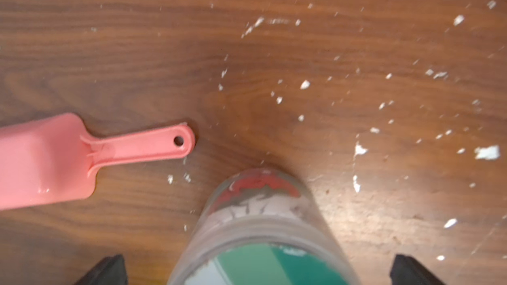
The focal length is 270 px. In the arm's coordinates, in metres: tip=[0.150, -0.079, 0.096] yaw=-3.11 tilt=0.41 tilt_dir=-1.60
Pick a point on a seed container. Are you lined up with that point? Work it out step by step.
Seed container: pixel (264, 265)
Where the gripper would land: (250, 263)
Offset right in the image ≈ 0.004 m
Offset up in the image ≈ 0.003 m
Image right, in the arm's axes = (cos(yaw), sin(yaw)) = (cos(-3.11), sin(-3.11)) = (-1.000, -0.032)
Image up, in the arm's axes = (-sin(yaw), cos(yaw)) = (0.032, -1.000)
Move = offset right × image right + offset up × image up = 0.004 × (-1.000, -0.032) + 0.003 × (0.032, -1.000) = (-0.004, -0.003) m
Goal = tip + move = (0.150, -0.079) + (-0.004, -0.003) = (0.146, -0.082) m
Distance to move = √((-0.004)² + (-0.003)²) = 0.005 m
Lined up (within 0.02 m)? 0.005 < 0.02, so yes
